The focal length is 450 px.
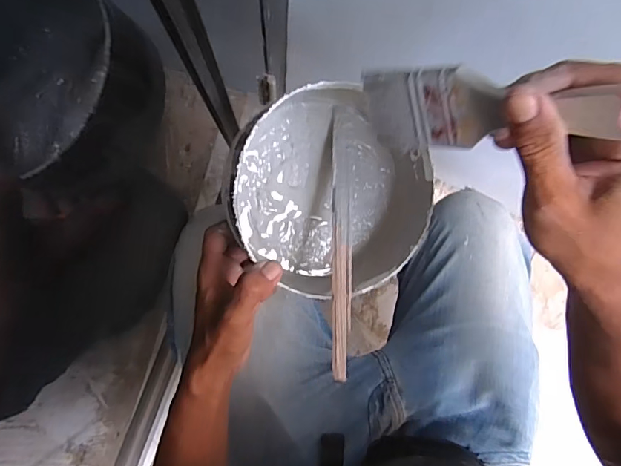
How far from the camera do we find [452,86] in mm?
252

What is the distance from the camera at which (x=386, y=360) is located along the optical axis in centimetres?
50.1

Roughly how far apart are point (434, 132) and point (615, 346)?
0.568ft

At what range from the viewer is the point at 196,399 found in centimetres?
37.1

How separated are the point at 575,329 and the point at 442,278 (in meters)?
0.235

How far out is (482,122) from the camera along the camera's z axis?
0.249m

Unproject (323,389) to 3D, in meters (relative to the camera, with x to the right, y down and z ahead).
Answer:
(0.014, 0.161, 0.467)

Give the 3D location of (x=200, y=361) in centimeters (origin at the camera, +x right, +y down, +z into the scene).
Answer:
(-8.7, 10.2, 36.6)

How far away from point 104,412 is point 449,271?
2.006ft

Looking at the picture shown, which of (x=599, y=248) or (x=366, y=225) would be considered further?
(x=366, y=225)

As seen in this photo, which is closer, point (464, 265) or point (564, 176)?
point (564, 176)

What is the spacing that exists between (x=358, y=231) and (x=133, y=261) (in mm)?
224

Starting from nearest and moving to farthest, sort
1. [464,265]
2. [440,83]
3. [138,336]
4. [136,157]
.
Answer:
[440,83], [136,157], [464,265], [138,336]

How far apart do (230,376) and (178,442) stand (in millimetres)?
63

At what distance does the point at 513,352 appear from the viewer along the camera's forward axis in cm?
50.4

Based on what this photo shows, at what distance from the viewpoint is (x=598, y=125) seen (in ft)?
0.671

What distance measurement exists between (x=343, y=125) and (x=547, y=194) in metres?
0.232

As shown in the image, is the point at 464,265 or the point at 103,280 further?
the point at 464,265

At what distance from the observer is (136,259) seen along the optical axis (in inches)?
18.07

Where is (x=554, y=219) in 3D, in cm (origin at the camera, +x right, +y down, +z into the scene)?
(12.4, -0.7, 22.4)

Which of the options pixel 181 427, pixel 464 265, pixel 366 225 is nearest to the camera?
pixel 181 427

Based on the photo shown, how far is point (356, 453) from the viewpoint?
0.461 metres

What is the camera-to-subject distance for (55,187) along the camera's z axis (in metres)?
0.363
